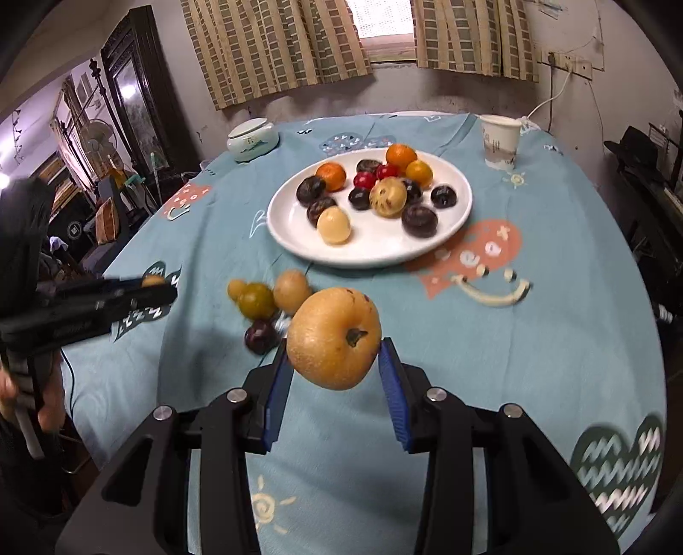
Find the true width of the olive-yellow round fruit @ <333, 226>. 3.5 centimetres
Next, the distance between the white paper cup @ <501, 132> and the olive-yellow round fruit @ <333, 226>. 30.0 centimetres
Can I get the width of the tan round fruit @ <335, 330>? 3.8 centimetres
